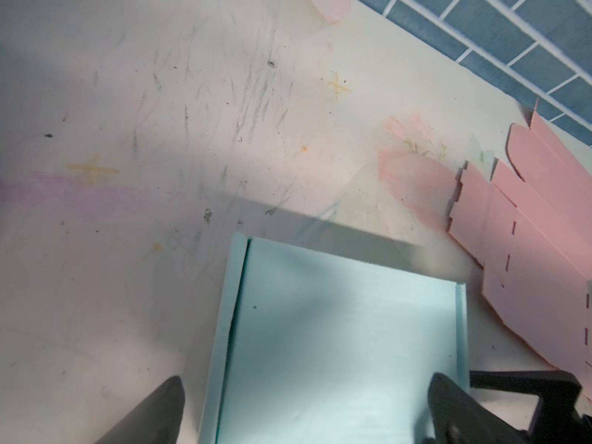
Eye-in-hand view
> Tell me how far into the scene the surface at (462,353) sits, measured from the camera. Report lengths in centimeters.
15.2 cm
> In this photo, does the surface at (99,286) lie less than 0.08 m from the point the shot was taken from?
no
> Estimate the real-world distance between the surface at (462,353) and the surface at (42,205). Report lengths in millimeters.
259 mm
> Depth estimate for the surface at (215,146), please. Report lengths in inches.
7.1 in
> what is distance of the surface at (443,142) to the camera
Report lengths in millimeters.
274 mm
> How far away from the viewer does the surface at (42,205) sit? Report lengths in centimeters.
13.8 cm
